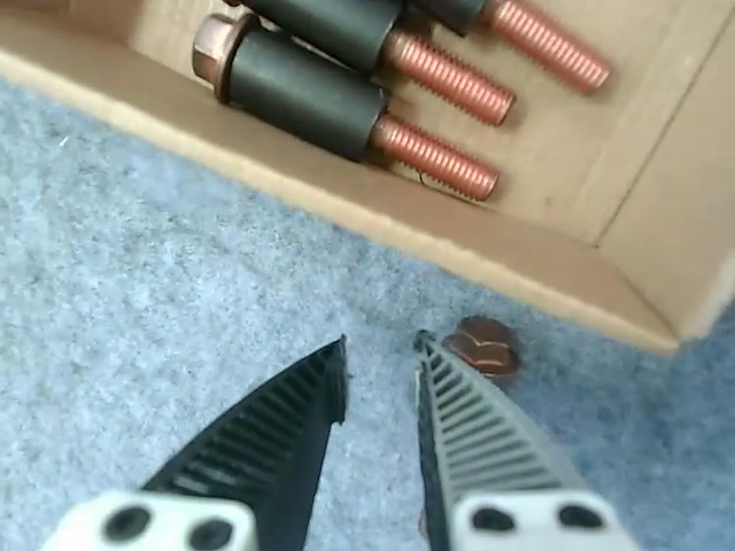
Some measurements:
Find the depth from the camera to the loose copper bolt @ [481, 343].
The camera sees the loose copper bolt @ [481, 343] at a depth of 13.2 cm.
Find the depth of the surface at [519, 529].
The camera sees the surface at [519, 529] at a depth of 7.0 cm.
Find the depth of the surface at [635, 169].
The camera sees the surface at [635, 169] at a depth of 12.5 cm.
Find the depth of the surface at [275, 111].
The camera sees the surface at [275, 111] at a depth of 11.8 cm.
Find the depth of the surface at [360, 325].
The camera sees the surface at [360, 325] at a depth of 14.9 cm.
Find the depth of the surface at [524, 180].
The camera sees the surface at [524, 180] at a depth of 13.0 cm.
